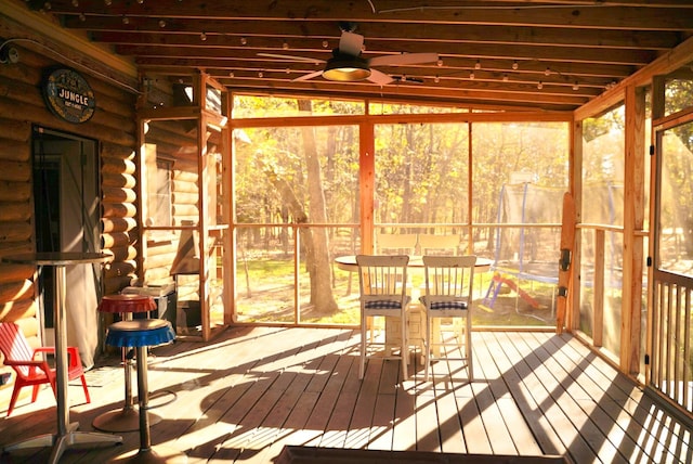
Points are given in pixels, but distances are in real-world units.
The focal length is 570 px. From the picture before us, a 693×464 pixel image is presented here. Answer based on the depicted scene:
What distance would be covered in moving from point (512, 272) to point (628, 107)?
3405mm

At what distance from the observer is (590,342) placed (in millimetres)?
6027

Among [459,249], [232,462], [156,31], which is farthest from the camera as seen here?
[459,249]

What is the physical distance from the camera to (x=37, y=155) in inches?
205

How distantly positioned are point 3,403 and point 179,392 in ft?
3.99

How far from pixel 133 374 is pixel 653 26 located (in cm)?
499

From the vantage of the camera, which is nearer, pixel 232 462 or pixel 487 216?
pixel 232 462

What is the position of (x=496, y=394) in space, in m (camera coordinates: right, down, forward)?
(1.17, 1.27, 4.44)

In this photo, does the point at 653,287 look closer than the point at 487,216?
Yes

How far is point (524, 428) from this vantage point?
3.71m

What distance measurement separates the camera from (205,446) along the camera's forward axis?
11.3 feet

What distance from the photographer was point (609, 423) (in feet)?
12.5

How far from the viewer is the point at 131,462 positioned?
3.19 meters

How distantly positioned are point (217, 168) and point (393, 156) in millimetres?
2658

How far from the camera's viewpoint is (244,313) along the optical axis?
8633 mm

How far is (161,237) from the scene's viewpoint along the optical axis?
21.2ft

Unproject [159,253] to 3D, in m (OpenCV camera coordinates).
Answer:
(-2.14, 0.24, 6.49)

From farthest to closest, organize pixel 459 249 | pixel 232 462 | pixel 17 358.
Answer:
pixel 459 249 > pixel 17 358 > pixel 232 462

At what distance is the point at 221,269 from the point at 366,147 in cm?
229

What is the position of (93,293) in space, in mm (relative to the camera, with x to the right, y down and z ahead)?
(-2351, 569, 5270)

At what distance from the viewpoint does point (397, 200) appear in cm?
829

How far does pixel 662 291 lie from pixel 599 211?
1714mm

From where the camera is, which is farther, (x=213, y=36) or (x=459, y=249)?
(x=459, y=249)
